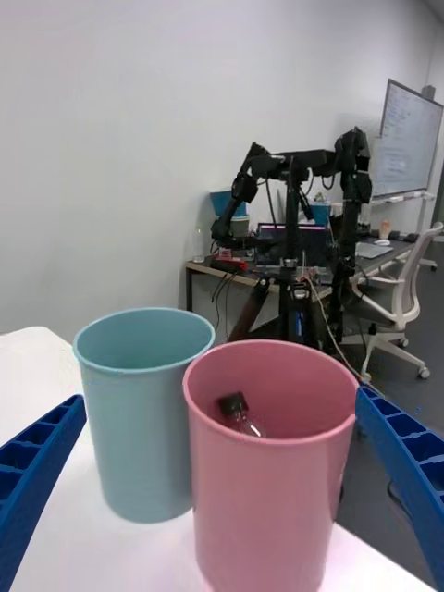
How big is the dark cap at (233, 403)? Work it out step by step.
Actual size ~ 3.2 cm
Opposite edges: (219, 408), (245, 400)
Apparent size = sqrt((245 - 219)**2 + (408 - 400)**2) = 27 px
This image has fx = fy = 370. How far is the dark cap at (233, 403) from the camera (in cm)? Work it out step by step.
Distance from the camera = focal length * actual size / apparent size = 370 * 3.2 / 27 = 43.9 cm
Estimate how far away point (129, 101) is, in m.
1.539
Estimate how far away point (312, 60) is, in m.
2.409
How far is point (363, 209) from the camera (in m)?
2.985
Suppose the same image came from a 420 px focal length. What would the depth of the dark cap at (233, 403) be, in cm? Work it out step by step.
Distance from the camera = focal length * actual size / apparent size = 420 * 3.2 / 27 = 49.8 cm
